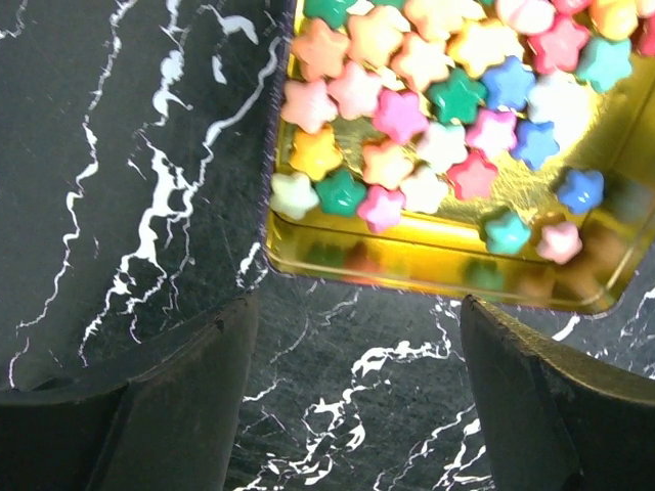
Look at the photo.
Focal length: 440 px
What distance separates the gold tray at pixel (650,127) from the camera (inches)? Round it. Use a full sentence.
The distance from the camera to the gold tray at pixel (650,127) is 8 in.
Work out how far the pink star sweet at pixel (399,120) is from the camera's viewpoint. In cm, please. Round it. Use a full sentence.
In camera coordinates, the pink star sweet at pixel (399,120) has a depth of 19 cm.
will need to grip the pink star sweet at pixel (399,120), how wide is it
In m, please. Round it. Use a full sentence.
To grasp the pink star sweet at pixel (399,120), the gripper must open about 0.02 m.
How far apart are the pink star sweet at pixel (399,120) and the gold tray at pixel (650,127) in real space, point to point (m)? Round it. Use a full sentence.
The pink star sweet at pixel (399,120) and the gold tray at pixel (650,127) sit about 0.12 m from each other.
